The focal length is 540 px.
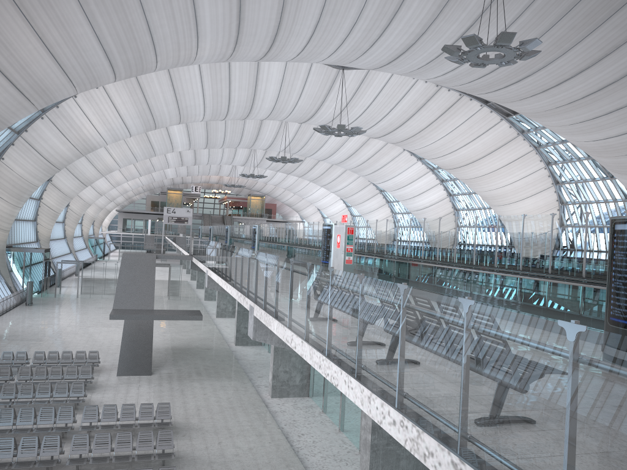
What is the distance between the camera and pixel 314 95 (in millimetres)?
44164

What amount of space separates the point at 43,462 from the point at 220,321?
2558cm

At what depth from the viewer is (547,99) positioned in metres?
33.8

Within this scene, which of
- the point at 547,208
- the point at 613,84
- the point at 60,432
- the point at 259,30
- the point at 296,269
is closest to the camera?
the point at 296,269

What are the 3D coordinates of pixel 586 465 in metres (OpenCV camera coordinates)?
(1.30, 1.10, 2.59)

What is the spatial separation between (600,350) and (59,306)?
145 ft

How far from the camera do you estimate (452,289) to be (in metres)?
12.7

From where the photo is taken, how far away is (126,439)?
14485 mm

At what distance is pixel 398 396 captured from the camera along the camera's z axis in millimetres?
4539

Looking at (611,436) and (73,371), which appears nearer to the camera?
(611,436)

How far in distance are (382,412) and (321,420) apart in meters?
15.2

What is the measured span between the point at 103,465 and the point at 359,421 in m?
7.40

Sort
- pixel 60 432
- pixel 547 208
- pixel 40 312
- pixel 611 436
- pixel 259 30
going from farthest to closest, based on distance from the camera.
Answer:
pixel 547 208
pixel 40 312
pixel 259 30
pixel 60 432
pixel 611 436

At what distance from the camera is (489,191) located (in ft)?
177

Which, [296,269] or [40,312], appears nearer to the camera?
[296,269]

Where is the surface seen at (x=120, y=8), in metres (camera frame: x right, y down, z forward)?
(-8.01, -9.44, 22.60)

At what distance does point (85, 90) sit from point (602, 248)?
2602cm

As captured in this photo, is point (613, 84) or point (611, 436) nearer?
point (611, 436)

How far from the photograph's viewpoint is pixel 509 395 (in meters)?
3.17

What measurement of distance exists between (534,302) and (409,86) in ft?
119

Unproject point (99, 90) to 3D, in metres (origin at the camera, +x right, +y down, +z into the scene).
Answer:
(-14.91, -10.09, 37.84)

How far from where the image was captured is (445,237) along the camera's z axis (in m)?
16.1

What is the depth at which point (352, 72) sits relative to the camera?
41843 mm
